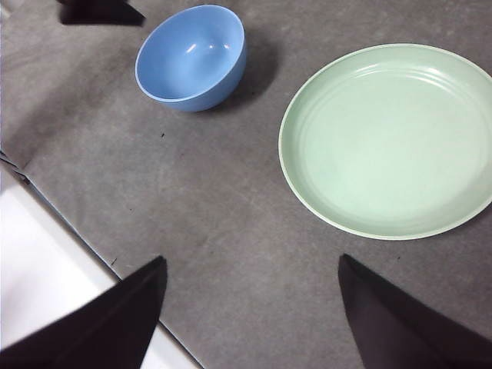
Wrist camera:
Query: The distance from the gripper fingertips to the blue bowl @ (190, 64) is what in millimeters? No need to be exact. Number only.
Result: 386
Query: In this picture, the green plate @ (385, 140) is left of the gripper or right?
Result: right
